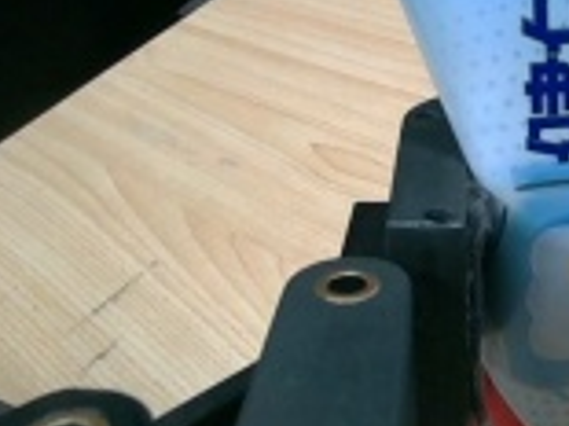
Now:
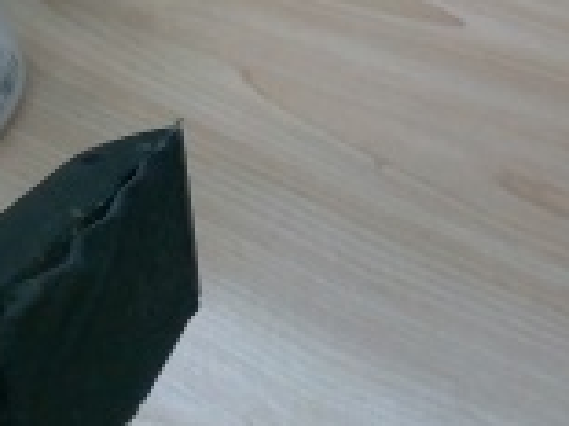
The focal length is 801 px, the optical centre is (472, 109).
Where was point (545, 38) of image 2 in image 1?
out of view
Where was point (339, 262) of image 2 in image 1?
out of view
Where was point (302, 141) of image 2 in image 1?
out of view
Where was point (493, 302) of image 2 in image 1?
out of view
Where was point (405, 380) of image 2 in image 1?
out of view
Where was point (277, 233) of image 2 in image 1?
out of view
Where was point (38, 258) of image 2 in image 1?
on the gripper
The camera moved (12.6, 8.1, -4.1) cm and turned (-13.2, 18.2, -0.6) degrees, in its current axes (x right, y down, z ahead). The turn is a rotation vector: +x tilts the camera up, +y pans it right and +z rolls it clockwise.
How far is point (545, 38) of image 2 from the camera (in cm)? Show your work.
In image 1: out of view, so can't triangulate
Depth ≈ 27.8 cm
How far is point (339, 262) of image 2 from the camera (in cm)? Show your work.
In image 1: out of view, so can't triangulate
Depth ≈ 22.3 cm
